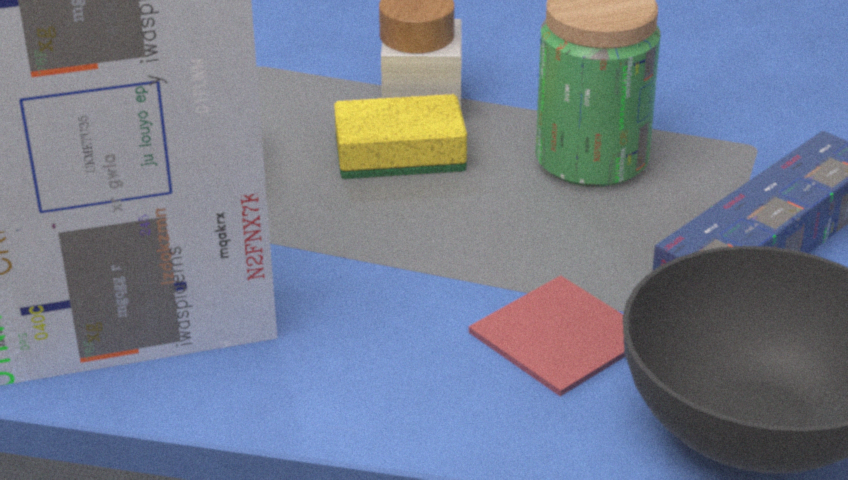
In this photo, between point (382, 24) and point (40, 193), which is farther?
point (382, 24)

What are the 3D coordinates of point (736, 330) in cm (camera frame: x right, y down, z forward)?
(17.8, 5.1, 88.3)

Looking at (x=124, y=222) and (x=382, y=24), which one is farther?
(x=382, y=24)

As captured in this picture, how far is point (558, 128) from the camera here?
102.0 cm

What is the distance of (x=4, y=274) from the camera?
0.836m

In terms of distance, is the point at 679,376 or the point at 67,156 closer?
the point at 67,156

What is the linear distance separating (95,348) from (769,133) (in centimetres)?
50.0

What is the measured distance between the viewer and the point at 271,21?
1.241 metres

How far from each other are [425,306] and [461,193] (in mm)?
125

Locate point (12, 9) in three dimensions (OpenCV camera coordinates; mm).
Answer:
(-200, -112, 753)

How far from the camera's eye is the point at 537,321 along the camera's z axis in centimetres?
91.4

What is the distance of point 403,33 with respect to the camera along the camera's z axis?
1070mm

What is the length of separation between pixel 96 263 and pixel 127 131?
8.4cm

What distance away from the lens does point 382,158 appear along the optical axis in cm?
104.3

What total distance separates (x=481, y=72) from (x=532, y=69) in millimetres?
39

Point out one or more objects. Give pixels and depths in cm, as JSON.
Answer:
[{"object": "cylinder", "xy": [416, 24], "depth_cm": 106.4}, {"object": "tile", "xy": [555, 334], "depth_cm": 90.4}]

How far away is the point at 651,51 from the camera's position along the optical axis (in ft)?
3.254

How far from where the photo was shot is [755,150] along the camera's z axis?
107.7 cm
